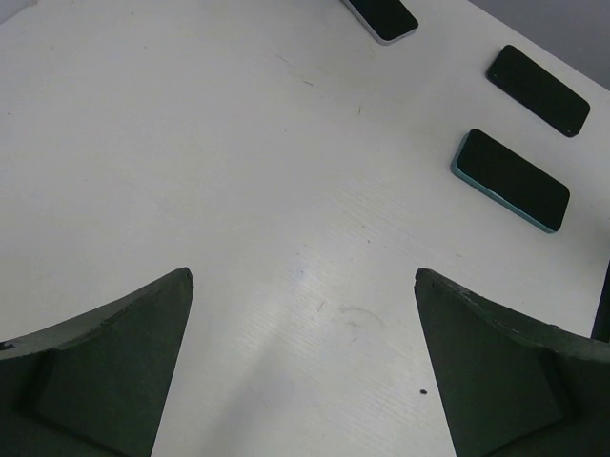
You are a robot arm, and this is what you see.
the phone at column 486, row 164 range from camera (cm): 43.4
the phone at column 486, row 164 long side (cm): 14.6
